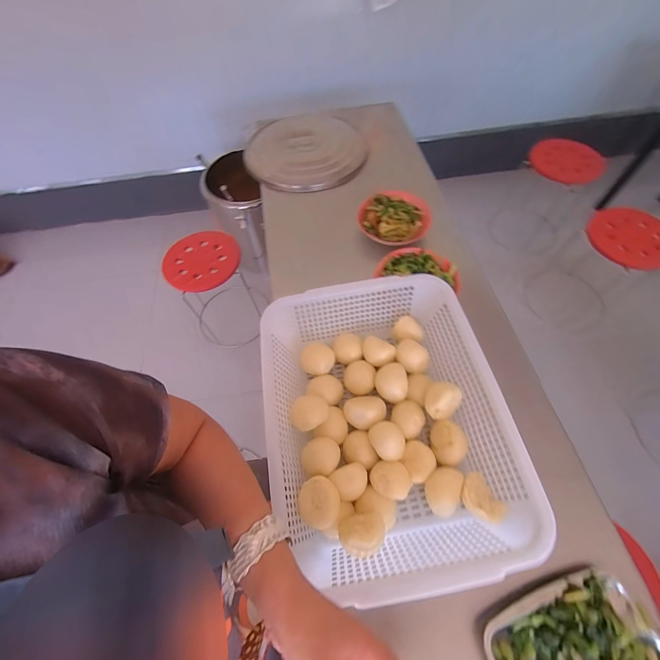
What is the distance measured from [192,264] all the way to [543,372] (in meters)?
1.712

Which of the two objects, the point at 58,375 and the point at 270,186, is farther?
the point at 270,186

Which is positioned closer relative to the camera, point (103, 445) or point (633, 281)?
point (103, 445)

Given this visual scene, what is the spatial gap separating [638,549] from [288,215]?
4.283 feet

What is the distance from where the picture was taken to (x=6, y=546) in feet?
0.430

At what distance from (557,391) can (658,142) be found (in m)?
1.537

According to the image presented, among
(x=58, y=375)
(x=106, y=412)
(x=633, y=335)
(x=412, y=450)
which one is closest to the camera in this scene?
(x=58, y=375)

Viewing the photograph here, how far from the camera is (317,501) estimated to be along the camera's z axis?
46.4 cm

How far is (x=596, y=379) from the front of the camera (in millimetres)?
1402

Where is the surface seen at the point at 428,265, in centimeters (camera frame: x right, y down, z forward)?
(22.8, -15.0, 71.4)

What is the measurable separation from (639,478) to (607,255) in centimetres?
88.5

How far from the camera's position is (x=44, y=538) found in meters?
0.143

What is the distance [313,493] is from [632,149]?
2.520 metres

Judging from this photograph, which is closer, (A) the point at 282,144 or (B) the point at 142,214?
(A) the point at 282,144

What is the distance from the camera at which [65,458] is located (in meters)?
0.158

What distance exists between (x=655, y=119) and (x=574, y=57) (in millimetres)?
552

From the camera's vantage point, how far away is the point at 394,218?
2.624ft

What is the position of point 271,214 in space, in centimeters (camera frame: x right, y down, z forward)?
(-20.3, -40.2, 107.4)

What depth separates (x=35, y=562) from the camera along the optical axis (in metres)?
0.140

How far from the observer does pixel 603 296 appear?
1.384m

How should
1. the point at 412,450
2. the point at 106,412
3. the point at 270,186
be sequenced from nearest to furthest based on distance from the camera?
the point at 106,412
the point at 412,450
the point at 270,186

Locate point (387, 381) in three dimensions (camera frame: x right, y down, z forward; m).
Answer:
(0.112, 0.101, 0.604)

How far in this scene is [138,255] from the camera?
1.950 m
